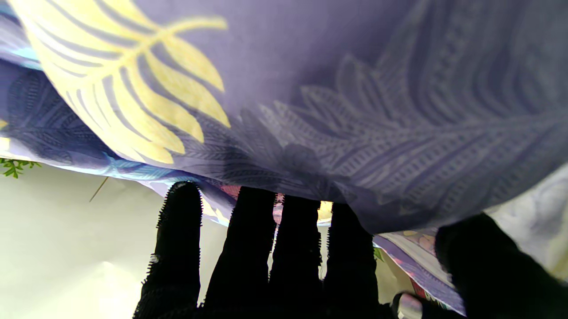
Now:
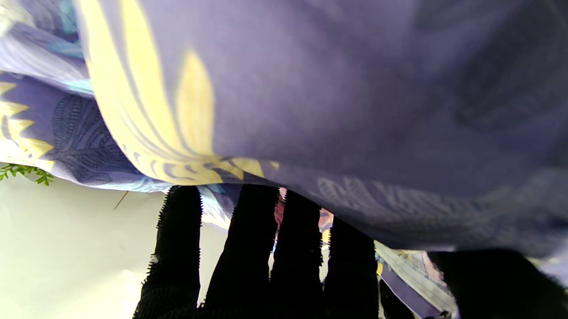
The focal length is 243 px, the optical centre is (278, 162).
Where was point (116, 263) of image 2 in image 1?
[94, 255]
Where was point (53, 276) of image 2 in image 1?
[26, 270]
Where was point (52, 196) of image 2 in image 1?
[21, 187]
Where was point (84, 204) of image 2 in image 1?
[57, 196]
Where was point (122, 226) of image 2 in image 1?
[98, 218]
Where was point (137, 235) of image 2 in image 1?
[115, 226]
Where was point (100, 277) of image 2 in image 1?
[76, 270]
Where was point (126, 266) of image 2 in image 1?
[105, 259]
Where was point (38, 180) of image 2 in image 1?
[6, 173]
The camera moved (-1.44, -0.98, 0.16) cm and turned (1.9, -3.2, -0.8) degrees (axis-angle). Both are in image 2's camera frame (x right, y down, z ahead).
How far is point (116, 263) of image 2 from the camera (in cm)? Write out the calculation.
In image 1: (94, 255)
Lens distortion: small
Without the rotation = (94, 255) rotated by (-1.9, 3.2, 0.8) degrees = (111, 258)
Disparity in x = 111 − 116 = -5 px, too small to triangulate
Estimated depth ≈ 51.9 cm
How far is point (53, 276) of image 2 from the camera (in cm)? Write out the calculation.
In image 1: (26, 270)
Lens distortion: too large to triangulate
Estimated depth ≈ 46.5 cm
